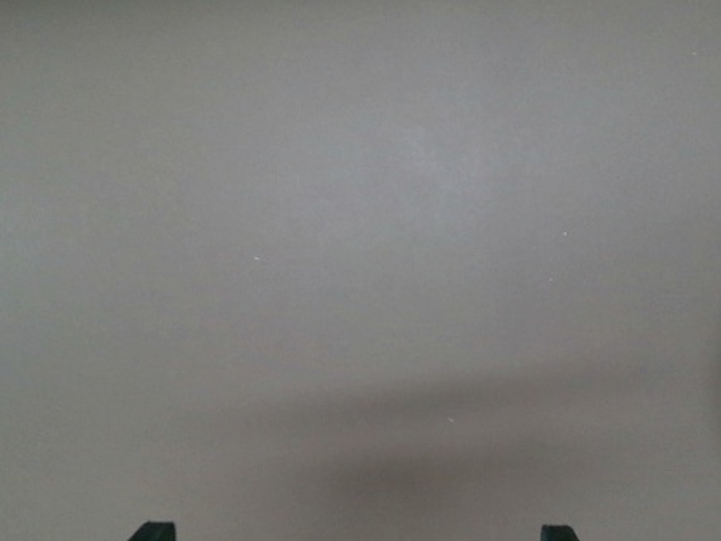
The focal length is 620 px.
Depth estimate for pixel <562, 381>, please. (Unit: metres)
about 0.539 metres
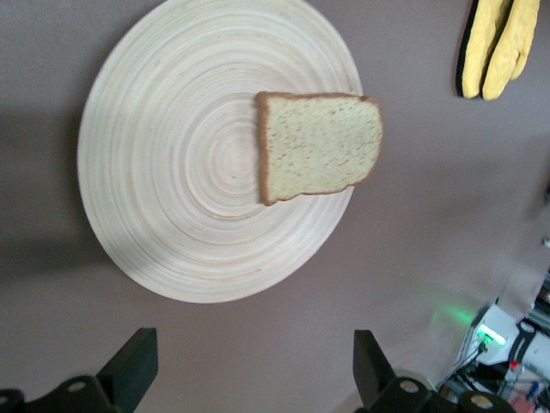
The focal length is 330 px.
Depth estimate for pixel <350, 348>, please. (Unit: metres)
about 0.623 metres
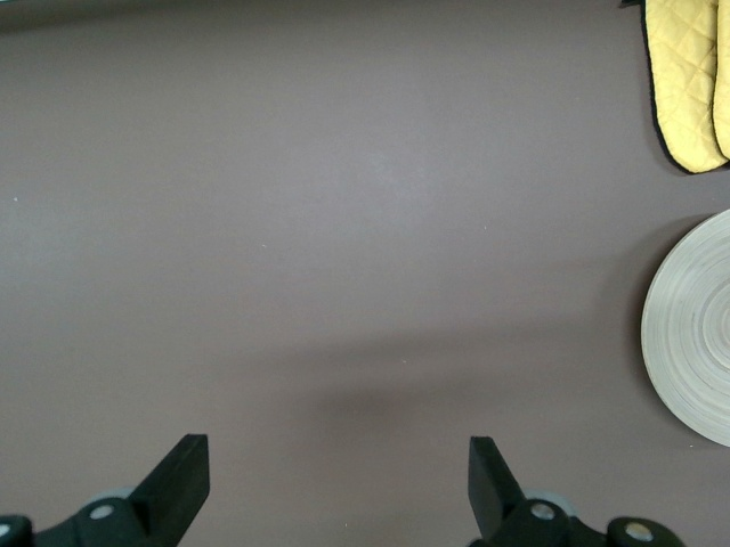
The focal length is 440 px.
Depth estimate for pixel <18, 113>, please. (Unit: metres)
about 0.567 metres
